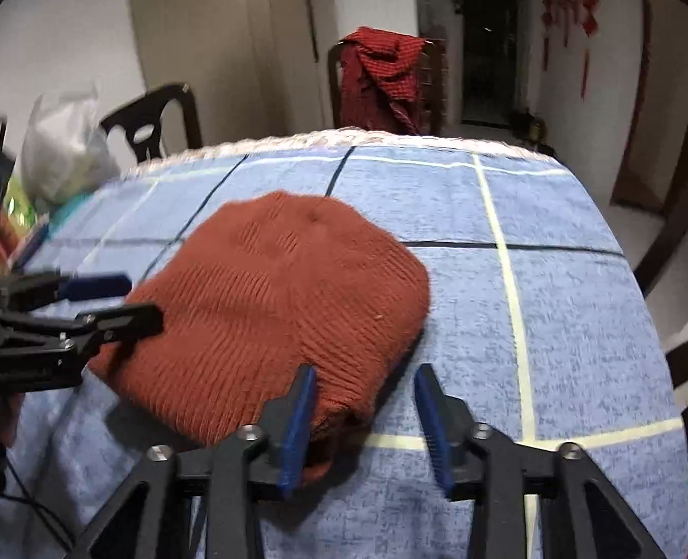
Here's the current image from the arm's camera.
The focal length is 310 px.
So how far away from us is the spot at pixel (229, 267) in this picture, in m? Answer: 0.186 meters.
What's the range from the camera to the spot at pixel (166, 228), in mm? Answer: 323 millimeters.
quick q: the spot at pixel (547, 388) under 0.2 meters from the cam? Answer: Yes.
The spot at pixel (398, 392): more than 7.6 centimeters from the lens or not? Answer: Yes.
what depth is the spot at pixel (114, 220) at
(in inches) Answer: 15.0 inches.
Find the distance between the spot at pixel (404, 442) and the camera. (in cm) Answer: 13.3 centimeters.
